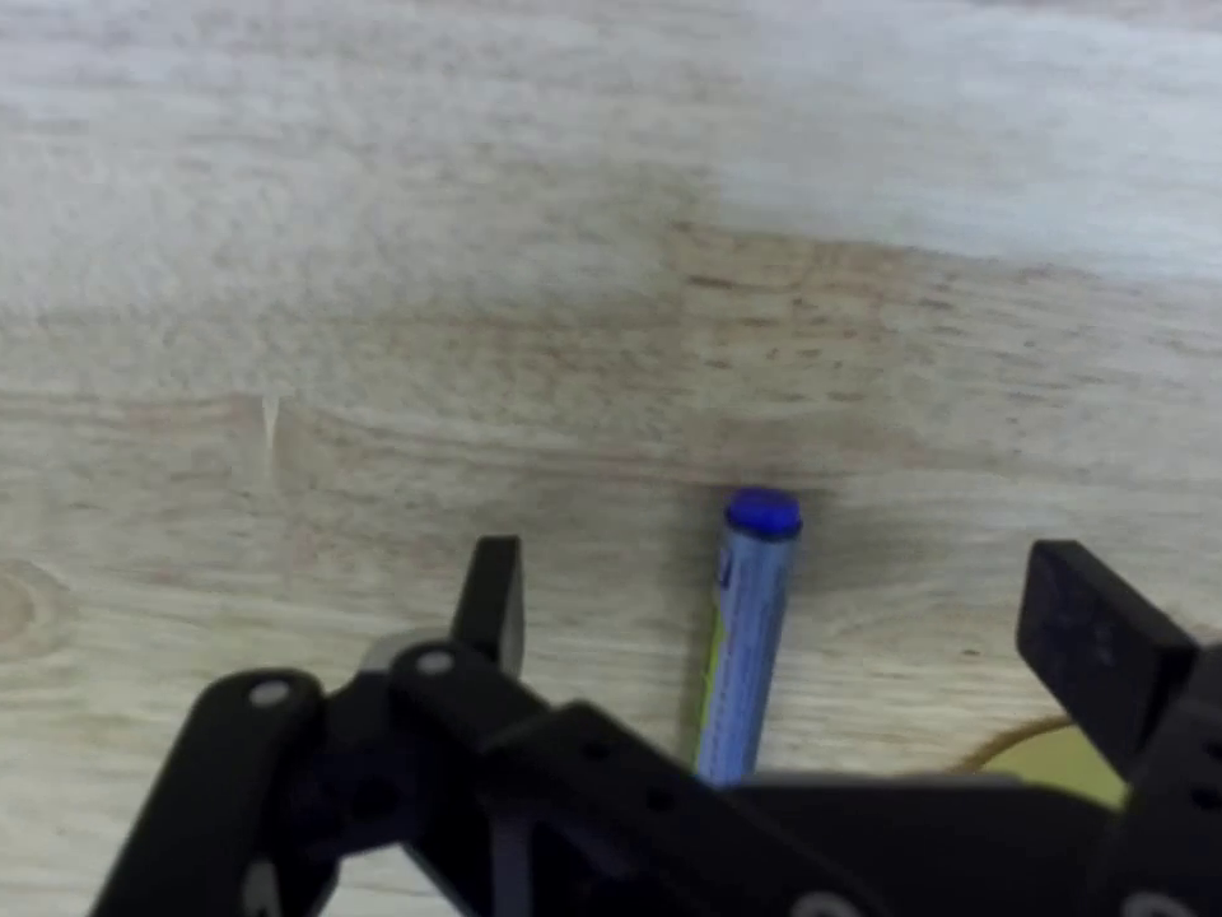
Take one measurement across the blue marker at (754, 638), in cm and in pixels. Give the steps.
Real span ≈ 1.7 cm
Edge pixels: (714, 633), (778, 642)
Span in the image = √((778 - 714)² + (642 - 633)²) = 65 px
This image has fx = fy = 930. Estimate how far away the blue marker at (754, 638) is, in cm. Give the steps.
Distance from the camera = focal length · real span / span in the image = 930 · 1.7 / 65 = 24.3 cm
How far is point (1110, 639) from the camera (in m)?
0.133
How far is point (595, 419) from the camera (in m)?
0.229
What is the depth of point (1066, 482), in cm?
23.3
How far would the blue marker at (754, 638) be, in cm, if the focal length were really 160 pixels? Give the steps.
Distance from the camera = focal length · real span / span in the image = 160 · 1.7 / 65 = 4.2 cm
